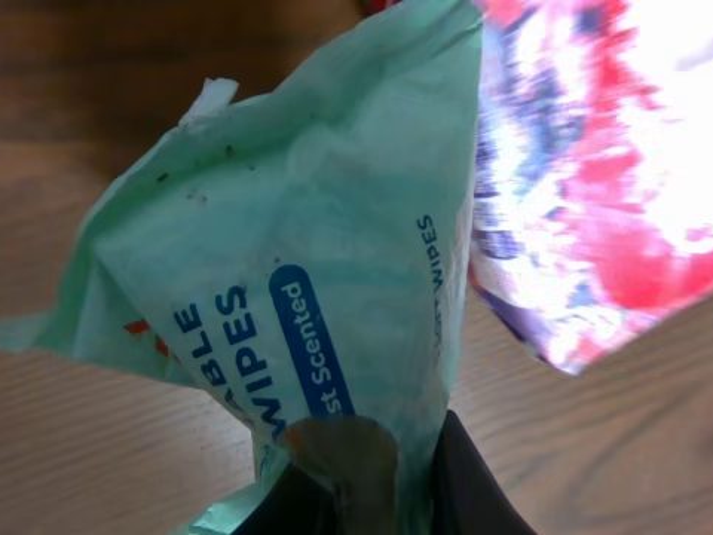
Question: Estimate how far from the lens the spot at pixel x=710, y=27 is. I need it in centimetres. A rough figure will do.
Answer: Looks like 11 centimetres.

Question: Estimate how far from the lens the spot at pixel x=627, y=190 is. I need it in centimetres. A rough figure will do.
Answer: Looks like 12 centimetres.

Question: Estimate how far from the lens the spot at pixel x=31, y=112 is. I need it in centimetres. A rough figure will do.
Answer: Looks like 14 centimetres.

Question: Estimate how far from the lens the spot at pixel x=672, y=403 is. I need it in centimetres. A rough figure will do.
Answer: Looks like 24 centimetres.

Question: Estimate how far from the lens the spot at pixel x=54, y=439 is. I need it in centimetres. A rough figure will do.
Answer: Looks like 17 centimetres.

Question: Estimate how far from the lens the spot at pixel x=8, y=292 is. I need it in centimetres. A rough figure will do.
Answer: Looks like 15 centimetres.

